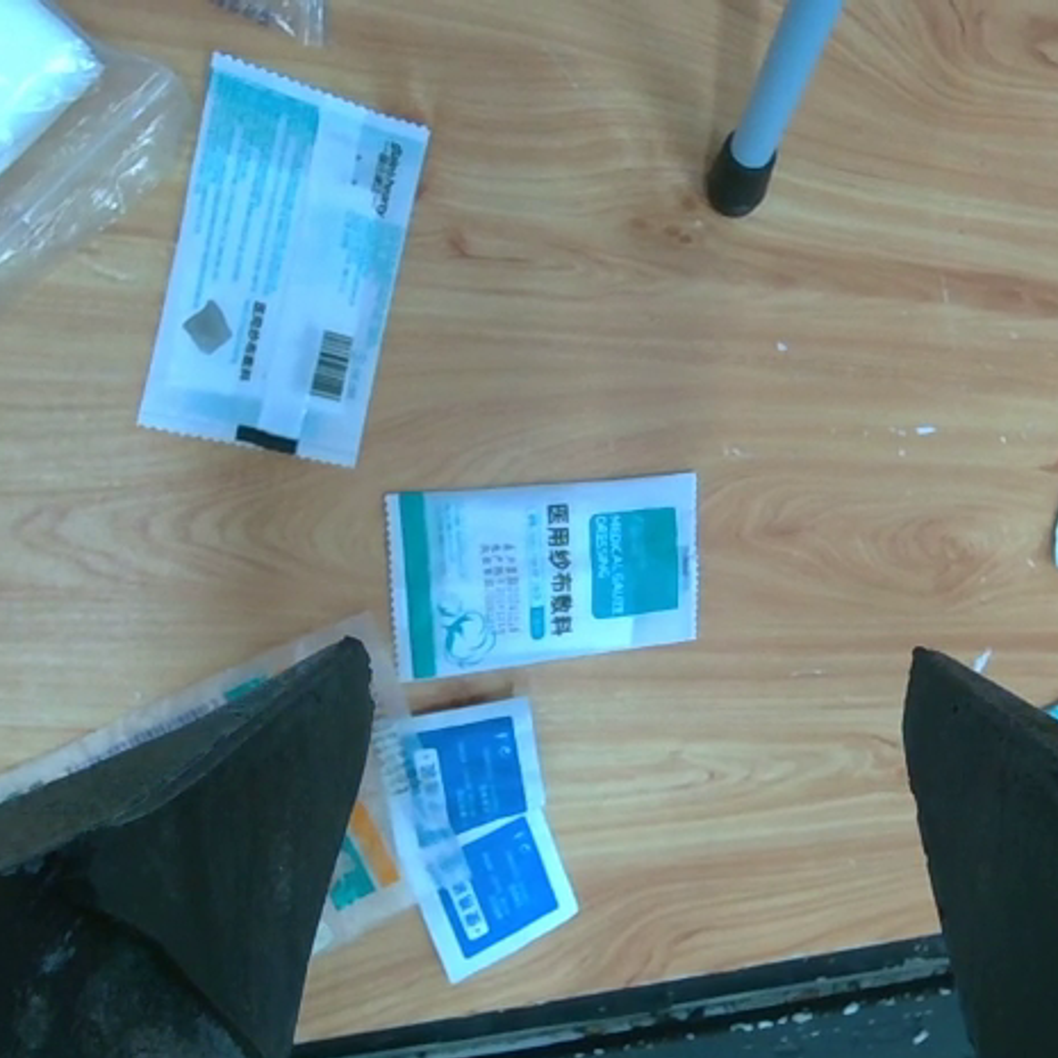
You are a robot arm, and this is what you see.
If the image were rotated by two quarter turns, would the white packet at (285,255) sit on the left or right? right
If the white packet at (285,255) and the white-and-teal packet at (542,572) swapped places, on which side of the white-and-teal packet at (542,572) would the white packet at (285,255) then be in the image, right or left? right
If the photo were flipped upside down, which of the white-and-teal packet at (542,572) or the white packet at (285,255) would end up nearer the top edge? the white-and-teal packet
